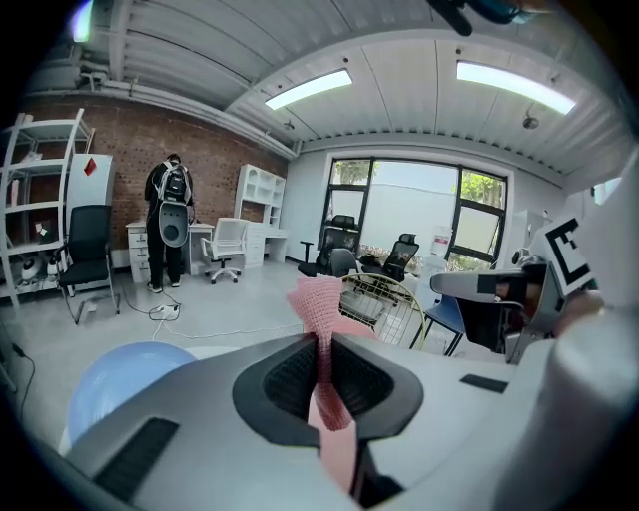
Q: What's the z-distance of pixel (409,208) from the camera?
A: 2.38 metres
Q: Please identify which of pixel (392,251) and pixel (270,239) is nearest the camera.
A: pixel (392,251)
Q: Judging from the image, how far is pixel (409,208) from pixel (421,220)?
A: 0.30 metres
Q: what is distance of pixel (331,187) to the camera
A: 3.10 metres
Q: Work out how far pixel (392,251) is from pixel (429,146).
A: 1.86 metres
Q: Need to know if pixel (429,146) is further from the camera than pixel (399,147). Return a boolean.
A: false
